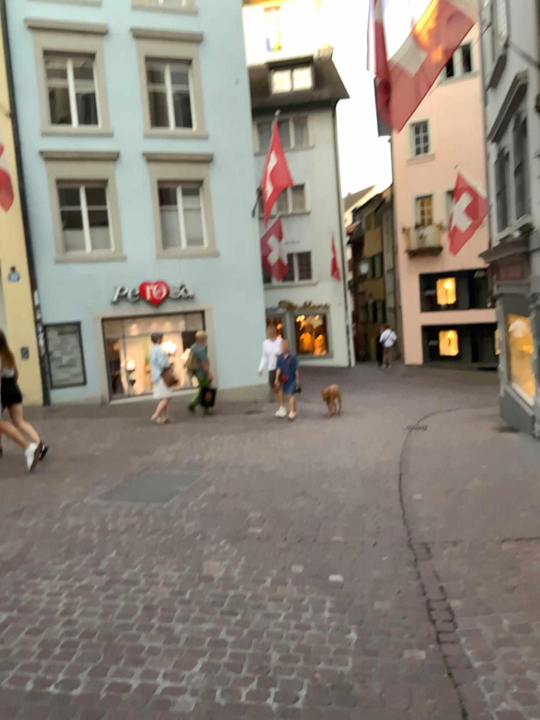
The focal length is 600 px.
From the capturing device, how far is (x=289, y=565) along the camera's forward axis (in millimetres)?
3551

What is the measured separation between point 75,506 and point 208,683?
2.68m

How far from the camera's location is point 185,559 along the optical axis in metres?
3.63

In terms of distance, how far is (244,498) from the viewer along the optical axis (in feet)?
16.2

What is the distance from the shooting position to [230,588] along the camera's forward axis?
10.6 ft

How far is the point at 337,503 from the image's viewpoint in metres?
4.78

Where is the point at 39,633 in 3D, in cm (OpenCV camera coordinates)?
(-105, 128, 276)

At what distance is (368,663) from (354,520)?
1867 mm

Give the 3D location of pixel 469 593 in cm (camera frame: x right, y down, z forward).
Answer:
(105, 126, 315)

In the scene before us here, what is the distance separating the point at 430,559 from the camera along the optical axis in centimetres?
363

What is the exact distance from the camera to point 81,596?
3.12 m

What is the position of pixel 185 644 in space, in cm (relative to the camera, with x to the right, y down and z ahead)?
(-37, 129, 267)

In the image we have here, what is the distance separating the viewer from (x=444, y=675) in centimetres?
244

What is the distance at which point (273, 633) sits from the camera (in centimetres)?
278
